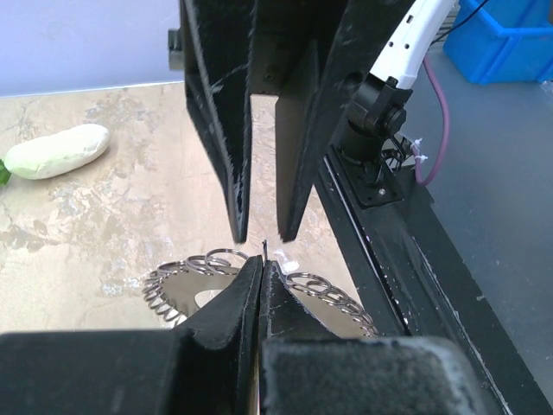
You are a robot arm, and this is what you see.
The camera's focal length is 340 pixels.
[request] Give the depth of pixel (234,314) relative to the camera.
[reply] Roughly 85 mm
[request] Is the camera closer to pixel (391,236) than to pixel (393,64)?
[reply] No
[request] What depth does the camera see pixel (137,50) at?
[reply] Roughly 601 mm
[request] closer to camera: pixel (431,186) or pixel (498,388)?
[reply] Pixel (498,388)
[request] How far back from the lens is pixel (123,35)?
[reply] Roughly 576 mm
